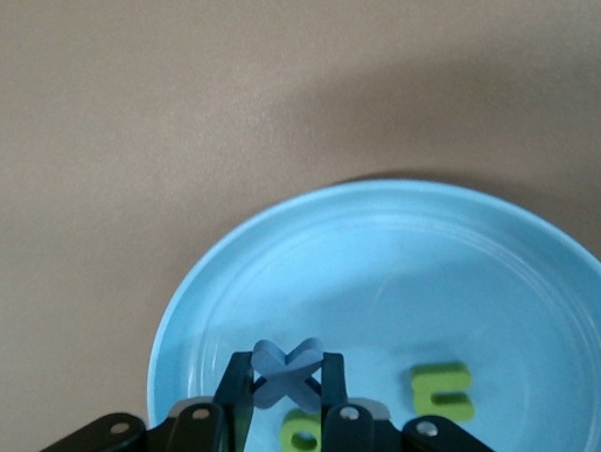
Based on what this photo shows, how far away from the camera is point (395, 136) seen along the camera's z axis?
175 millimetres

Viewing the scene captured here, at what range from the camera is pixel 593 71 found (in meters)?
0.16

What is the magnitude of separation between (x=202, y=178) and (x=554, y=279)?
0.472 feet

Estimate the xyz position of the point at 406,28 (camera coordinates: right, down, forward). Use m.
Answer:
(0.039, -0.073, 0.166)

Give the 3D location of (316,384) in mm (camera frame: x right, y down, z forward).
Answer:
(5, 52, 148)

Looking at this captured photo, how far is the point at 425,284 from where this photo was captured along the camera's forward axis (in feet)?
0.60

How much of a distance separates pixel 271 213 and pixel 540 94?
108 mm

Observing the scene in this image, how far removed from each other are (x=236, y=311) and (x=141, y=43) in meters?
0.12

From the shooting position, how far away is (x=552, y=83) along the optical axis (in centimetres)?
16.2

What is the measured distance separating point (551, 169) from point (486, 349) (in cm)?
7.6

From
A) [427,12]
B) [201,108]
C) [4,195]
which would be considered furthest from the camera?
[4,195]

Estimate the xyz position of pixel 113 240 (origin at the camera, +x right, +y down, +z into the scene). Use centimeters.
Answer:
(-8.4, 0.6, 20.6)

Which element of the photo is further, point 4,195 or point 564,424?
point 4,195

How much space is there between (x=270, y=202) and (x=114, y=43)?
0.297 ft

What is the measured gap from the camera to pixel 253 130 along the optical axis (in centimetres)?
18.4

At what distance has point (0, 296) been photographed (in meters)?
0.22

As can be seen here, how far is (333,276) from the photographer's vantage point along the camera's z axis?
0.19 m

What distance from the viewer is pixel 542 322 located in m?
0.17

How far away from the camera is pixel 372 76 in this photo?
17.2cm

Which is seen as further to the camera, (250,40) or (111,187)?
(111,187)

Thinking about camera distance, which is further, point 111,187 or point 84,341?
point 84,341

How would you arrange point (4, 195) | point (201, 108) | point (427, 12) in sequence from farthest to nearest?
point (4, 195)
point (201, 108)
point (427, 12)

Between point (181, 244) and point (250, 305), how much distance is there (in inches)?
1.60
